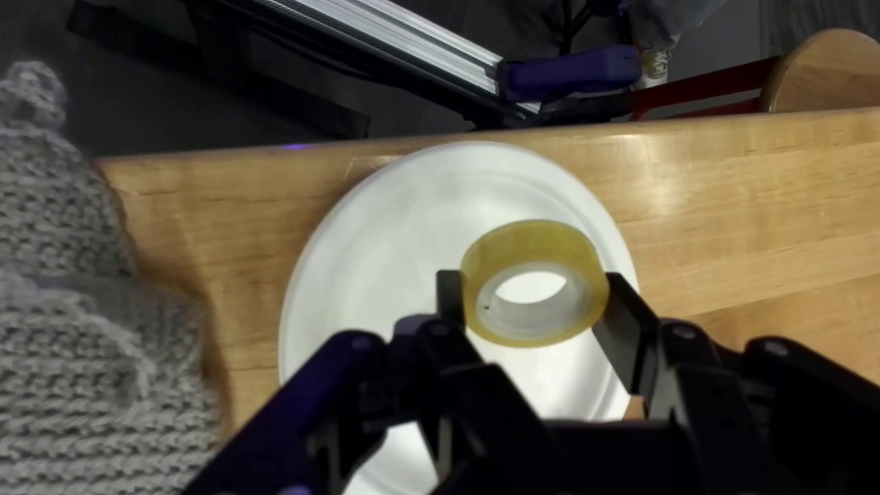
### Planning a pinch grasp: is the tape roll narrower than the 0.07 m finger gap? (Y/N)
Y

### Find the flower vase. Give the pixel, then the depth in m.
no flower vase in view

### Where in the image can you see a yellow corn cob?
can't see any yellow corn cob

